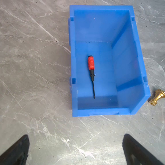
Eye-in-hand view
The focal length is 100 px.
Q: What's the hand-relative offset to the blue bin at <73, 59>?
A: Left 0.6 cm, up 4.1 cm and forward 14.0 cm
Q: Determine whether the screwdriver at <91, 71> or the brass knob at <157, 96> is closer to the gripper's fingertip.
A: The screwdriver
